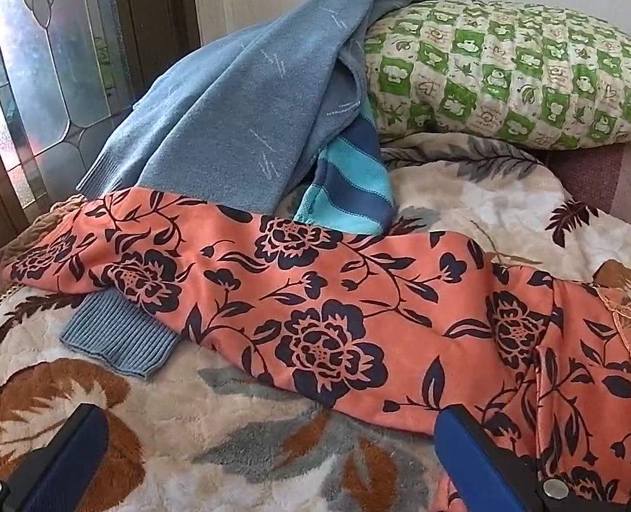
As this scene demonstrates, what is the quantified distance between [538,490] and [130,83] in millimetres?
970

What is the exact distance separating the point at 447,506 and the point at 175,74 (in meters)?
0.53

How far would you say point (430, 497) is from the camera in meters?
0.16

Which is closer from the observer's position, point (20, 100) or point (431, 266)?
point (431, 266)

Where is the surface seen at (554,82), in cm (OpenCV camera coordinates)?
(27.9, -20.5, 34.5)

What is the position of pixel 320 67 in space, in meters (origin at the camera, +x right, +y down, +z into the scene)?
(0.010, -0.195, 0.361)

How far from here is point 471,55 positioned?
0.38 meters

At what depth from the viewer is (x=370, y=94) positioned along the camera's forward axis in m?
0.40

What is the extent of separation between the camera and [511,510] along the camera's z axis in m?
0.06

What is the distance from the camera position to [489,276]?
0.912ft

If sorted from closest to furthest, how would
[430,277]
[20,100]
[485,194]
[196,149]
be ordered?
[430,277] → [196,149] → [485,194] → [20,100]

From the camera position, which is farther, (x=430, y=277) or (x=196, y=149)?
(x=196, y=149)

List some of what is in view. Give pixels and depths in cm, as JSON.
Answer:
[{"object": "orange dark-flowered garment", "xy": [333, 330], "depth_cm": 24.8}]

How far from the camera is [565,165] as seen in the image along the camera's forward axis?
0.46 meters

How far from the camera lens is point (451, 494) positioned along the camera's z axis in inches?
6.08

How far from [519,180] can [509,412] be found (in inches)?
11.97

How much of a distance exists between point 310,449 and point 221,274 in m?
0.14

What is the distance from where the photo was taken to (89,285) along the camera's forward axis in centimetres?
26.4
